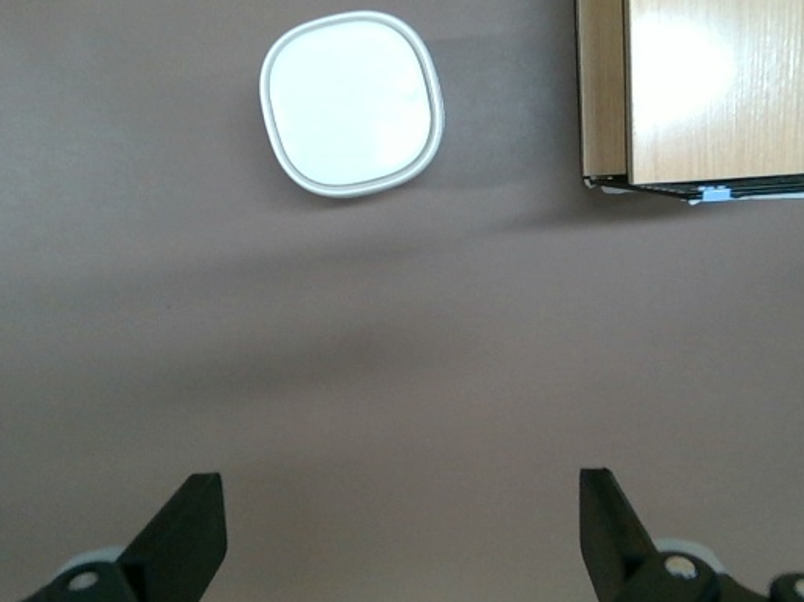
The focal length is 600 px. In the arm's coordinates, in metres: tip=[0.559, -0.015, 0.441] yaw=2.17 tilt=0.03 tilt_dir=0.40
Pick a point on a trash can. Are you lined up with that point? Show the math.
Trash can: pixel (353, 106)
Spot straight below the gripper: (440, 241)
Error right in the image ~ -0.059 m
Error up in the image ~ 0.120 m
Image right, in the arm's axes = (cos(yaw), sin(yaw)) = (cos(2.17), sin(2.17)) = (-0.564, 0.826)
Image up, in the arm's axes = (-sin(yaw), cos(yaw)) = (-0.826, -0.564)
Move = error right * image right + error up * image up = -0.059 * (-0.564, 0.826) + 0.120 * (-0.826, -0.564) = (-0.066, -0.116) m
Goal = tip + move = (0.559, -0.015) + (-0.066, -0.116) = (0.493, -0.131) m
Distance to move = sqrt((-0.066)**2 + (-0.116)**2) = 0.133 m
Lined up (within 0.02 m)? 0.133 >= 0.02, so no
